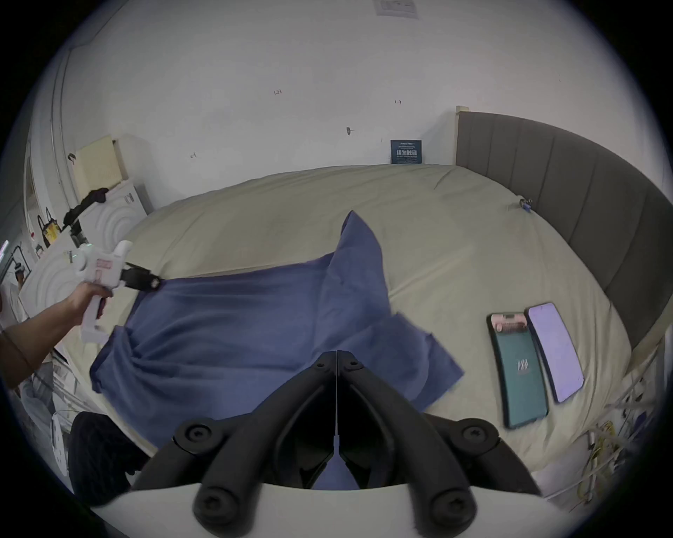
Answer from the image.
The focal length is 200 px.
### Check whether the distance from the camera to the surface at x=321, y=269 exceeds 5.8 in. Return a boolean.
True

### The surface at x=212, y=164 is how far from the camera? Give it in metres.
About 0.979 m

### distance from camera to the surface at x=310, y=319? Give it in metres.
About 0.266 m

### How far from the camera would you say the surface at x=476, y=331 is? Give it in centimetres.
About 22.0 cm

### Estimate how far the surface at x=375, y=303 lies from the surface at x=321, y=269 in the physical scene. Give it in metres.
About 0.111 m

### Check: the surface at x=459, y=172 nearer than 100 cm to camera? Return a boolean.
True

